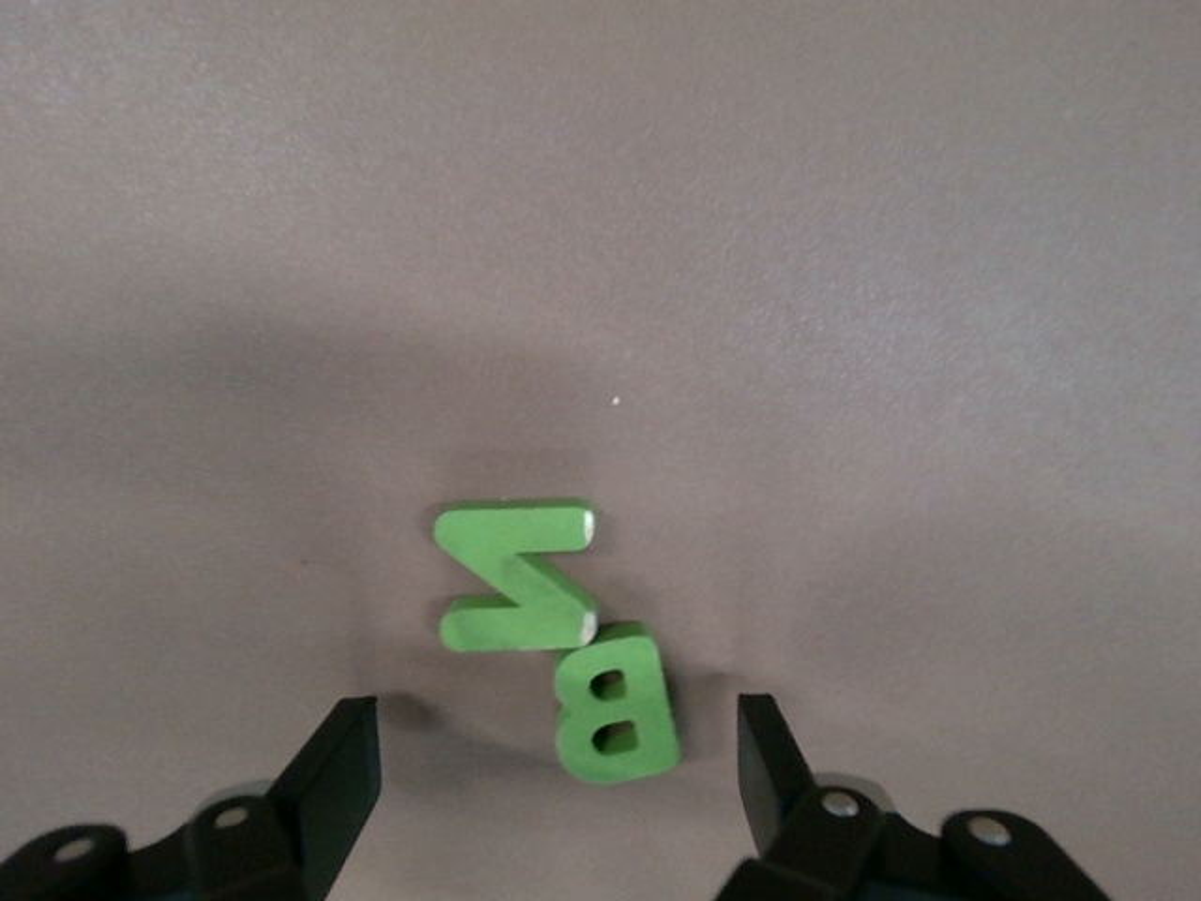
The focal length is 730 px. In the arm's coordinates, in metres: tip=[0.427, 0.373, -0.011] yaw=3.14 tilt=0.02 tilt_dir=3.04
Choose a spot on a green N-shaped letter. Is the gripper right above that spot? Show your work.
Green N-shaped letter: pixel (539, 610)
Going straight down, the gripper lands at: (556, 717)
Error right in the picture ≈ -0.003 m
Error up in the picture ≈ 0.029 m
Picture right, in the arm's axes = (cos(yaw), sin(yaw)) = (cos(3.14), sin(3.14)) = (-1.000, 0.002)
Picture up, in the arm's axes = (-sin(yaw), cos(yaw)) = (-0.002, -1.000)
Move = error right × picture right + error up × picture up = -0.003 × (-1.000, 0.002) + 0.029 × (-0.002, -1.000) = (0.003, -0.029) m
Goal = tip + move = (0.427, 0.373) + (0.003, -0.029) = (0.430, 0.344) m
Distance to move = √(0.003² + (-0.029)²) = 0.029 m
Lined up (within 0.02 m)? 0.029 ≥ 0.02, so no
